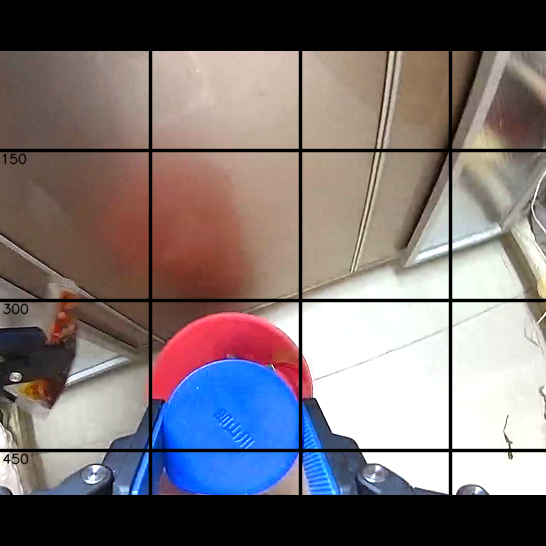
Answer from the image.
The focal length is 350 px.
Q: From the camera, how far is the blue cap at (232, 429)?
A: 8.9 cm
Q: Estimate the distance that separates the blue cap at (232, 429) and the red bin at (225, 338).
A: 39.4 cm
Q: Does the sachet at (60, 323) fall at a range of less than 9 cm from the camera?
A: No
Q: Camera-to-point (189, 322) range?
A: 57.5 cm
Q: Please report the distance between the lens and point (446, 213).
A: 48.3 cm
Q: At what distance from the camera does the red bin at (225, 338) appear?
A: 47.6 cm
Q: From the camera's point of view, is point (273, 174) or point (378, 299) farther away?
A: Point (378, 299)
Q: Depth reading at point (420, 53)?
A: 23.5 cm
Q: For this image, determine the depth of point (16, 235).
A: 24.8 cm
